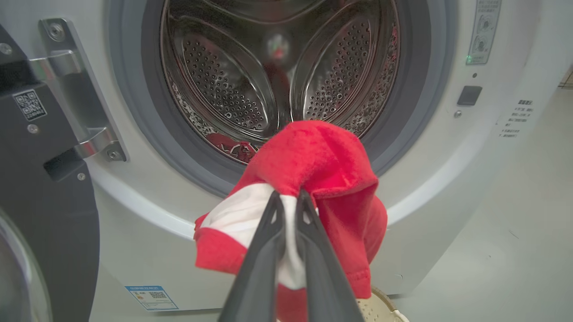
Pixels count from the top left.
closest to lens, the spot at x=167, y=239 or the spot at x=456, y=97 = the spot at x=456, y=97
camera proximity the spot at x=111, y=86 vs the spot at x=448, y=114 = the spot at x=111, y=86
the spot at x=127, y=103 camera distance = 21.3 cm
depth to the spot at x=173, y=155 = 24.9 cm
distance the spot at x=128, y=196 to the spot at x=111, y=86 = 13.3 cm
the spot at x=128, y=196 camera range = 26.4 cm
the spot at x=167, y=239 → the spot at x=448, y=114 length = 38.4 cm
